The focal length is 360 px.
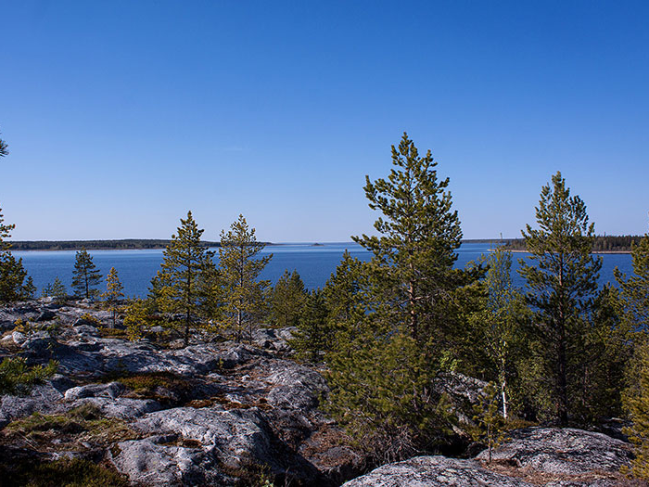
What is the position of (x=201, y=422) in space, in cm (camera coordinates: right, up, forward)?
(-416, -606, 1213)

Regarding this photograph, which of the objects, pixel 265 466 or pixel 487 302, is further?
pixel 487 302

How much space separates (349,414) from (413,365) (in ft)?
11.5

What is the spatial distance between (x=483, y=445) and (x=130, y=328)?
24567mm

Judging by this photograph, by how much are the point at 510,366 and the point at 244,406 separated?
19324 millimetres

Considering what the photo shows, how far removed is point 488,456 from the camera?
45.7ft

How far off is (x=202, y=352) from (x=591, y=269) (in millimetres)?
25107

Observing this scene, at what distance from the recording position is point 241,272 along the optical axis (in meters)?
33.4

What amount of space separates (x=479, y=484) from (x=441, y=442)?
3696 millimetres

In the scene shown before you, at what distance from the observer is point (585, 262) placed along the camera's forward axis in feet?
69.6

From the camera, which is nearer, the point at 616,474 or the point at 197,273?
the point at 616,474

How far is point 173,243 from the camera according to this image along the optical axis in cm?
2713

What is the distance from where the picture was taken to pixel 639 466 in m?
10.9

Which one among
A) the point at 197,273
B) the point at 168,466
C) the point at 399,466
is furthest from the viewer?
the point at 197,273

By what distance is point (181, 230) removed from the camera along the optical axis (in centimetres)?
2739

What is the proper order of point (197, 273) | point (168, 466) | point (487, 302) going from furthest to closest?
1. point (197, 273)
2. point (487, 302)
3. point (168, 466)

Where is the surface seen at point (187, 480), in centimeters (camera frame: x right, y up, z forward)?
(-349, -603, 913)

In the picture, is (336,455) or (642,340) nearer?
(336,455)

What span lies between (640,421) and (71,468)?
15591 millimetres

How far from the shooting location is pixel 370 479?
409 inches

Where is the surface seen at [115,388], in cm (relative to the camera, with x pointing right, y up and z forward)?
(-894, -619, 1525)

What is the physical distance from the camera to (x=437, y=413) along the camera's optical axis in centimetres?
1302

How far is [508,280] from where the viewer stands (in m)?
21.8
